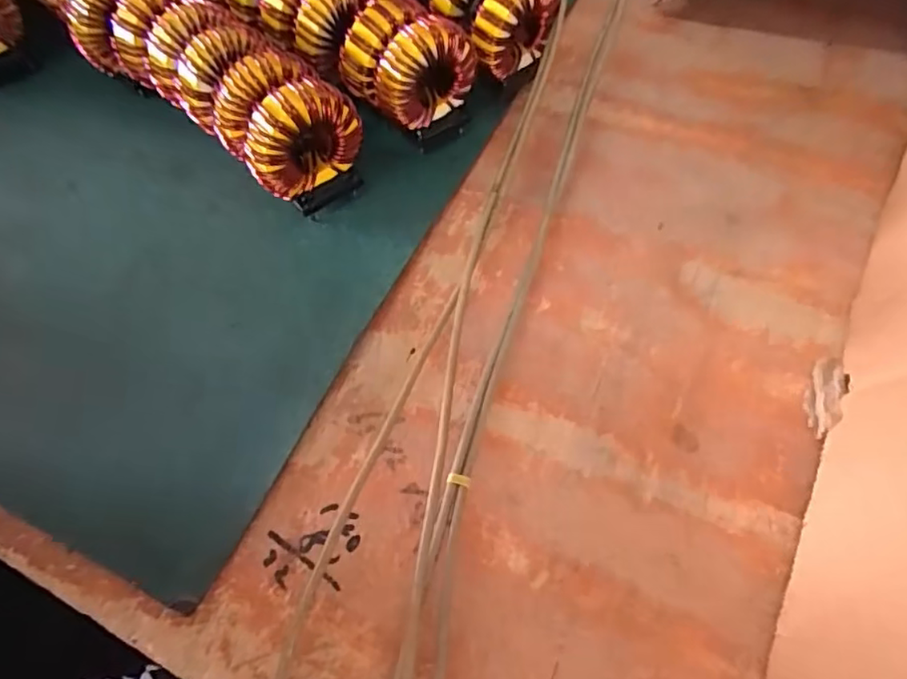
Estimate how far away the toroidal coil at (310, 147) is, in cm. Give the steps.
Opposite edges: (294, 81), (294, 201)
True size ≈ 5.2 cm
Size in the image = 201 - 81 = 120 px
Focal length ≈ 600 px
Distance from the camera = focal length · true size / size in the image = 600 · 5.2 / 120 = 26.0 cm
